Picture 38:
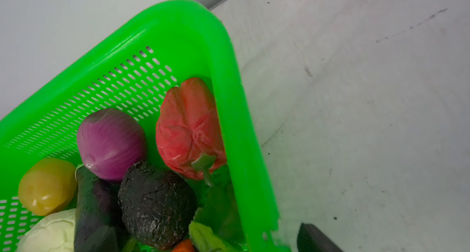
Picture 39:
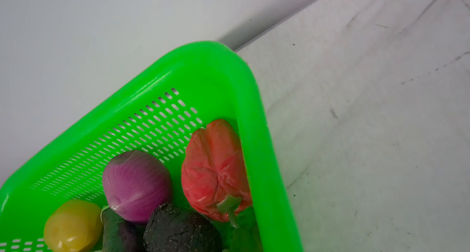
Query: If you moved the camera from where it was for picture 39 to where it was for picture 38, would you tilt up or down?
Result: down
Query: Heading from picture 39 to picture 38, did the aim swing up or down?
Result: down
